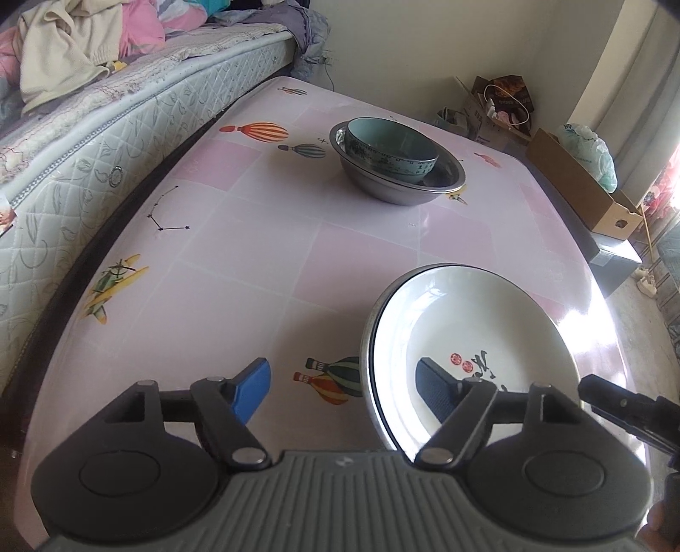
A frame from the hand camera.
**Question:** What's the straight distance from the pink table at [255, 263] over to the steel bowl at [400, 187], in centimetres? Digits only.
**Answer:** 16.1

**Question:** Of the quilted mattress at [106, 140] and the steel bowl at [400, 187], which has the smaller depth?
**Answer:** steel bowl

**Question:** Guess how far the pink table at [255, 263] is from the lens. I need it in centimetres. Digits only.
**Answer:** 25.5

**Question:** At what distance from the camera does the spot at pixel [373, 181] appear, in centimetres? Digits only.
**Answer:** 31.7

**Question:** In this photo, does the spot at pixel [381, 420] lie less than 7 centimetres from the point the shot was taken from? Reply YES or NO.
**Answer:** NO

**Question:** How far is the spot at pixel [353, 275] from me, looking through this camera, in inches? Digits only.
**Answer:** 10.7

